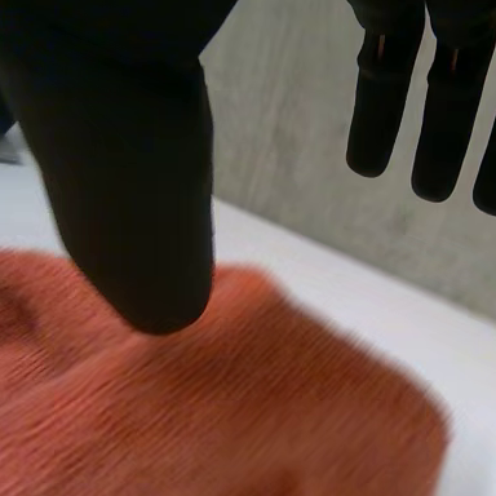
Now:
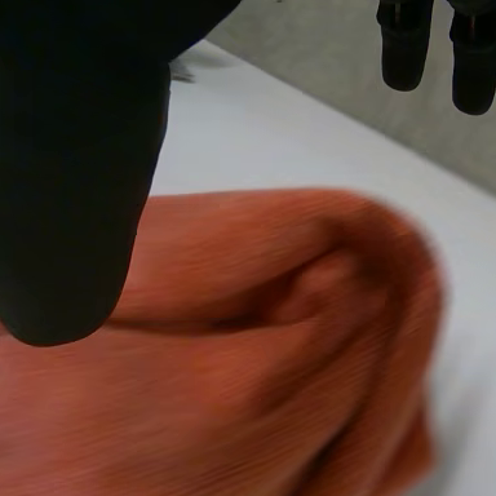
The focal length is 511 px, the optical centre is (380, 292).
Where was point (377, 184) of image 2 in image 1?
[228, 258]
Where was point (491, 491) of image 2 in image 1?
out of view
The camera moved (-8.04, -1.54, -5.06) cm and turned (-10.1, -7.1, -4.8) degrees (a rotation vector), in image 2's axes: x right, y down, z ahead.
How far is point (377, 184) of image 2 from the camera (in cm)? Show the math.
Match in image 1: (228, 258)
Lens distortion: small
Corrected for the turn = (228, 258) rotated by (10.1, 7.1, 4.8) degrees = (299, 158)
Shift in x = 299 - 377 = -78 px
Pixels from centre = 299 - 380 = -81 px
Depth = (focal length * move right - pixels from centre * move ahead) / shift = (511 * (-8.04) - (-81) * (-5.06)) / (-78) = (-4108.44 - 409.86) / (-78) = -4518.3 / (-78) = 57.9 cm
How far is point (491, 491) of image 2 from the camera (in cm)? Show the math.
Match in image 1: out of view, so can't triangulate
Estimated depth ≈ 29.4 cm
